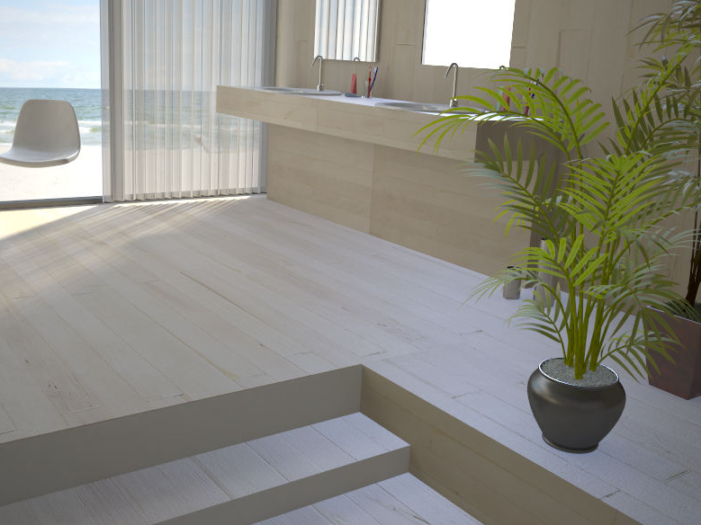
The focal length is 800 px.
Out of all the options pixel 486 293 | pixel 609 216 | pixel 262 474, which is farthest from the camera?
pixel 486 293

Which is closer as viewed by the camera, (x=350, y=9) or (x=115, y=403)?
(x=115, y=403)

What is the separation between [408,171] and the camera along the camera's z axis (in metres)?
4.27

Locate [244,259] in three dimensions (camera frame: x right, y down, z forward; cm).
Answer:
(-52, -2, 393)

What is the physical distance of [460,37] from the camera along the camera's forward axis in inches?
159

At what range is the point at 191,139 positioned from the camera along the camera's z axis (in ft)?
17.0

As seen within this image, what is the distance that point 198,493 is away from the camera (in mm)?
2172

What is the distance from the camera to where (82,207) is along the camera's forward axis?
4947 mm

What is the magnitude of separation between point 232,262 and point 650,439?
2.21 m

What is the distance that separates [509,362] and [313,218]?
2458 millimetres

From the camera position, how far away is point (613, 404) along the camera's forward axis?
2.06 m

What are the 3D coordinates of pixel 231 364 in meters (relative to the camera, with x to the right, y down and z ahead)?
(-0.39, 0.33, 2.62)

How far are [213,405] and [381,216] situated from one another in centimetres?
232

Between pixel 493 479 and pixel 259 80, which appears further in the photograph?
pixel 259 80

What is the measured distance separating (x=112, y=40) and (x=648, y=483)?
4.04 m

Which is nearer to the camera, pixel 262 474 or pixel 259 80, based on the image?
pixel 262 474

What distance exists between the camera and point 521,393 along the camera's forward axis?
251 cm

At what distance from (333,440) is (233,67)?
3.42m

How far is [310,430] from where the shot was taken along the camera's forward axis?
257 cm

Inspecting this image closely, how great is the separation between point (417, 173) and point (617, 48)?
1272mm

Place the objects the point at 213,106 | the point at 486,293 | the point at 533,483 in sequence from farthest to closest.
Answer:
the point at 213,106
the point at 486,293
the point at 533,483

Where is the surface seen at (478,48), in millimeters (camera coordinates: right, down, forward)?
(639, -1073, 3944)

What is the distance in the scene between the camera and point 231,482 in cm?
224
